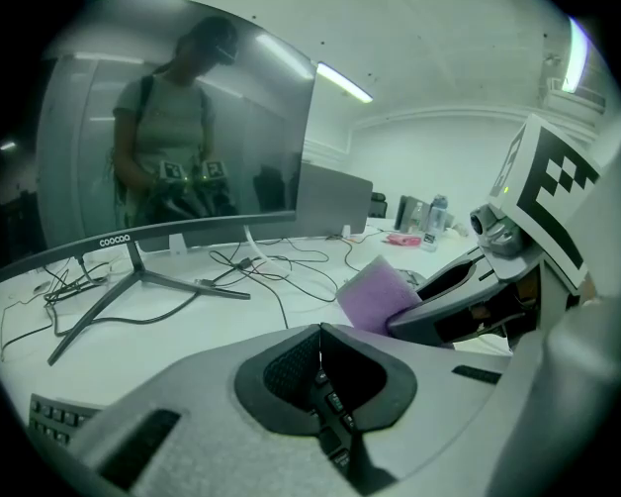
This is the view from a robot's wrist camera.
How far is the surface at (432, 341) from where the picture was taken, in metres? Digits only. 0.081
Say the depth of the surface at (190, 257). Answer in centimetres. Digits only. 30.5
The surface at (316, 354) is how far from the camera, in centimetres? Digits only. 9.5
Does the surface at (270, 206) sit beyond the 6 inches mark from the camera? yes
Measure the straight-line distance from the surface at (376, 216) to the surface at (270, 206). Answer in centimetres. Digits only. 284.7
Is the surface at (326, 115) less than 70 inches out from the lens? no
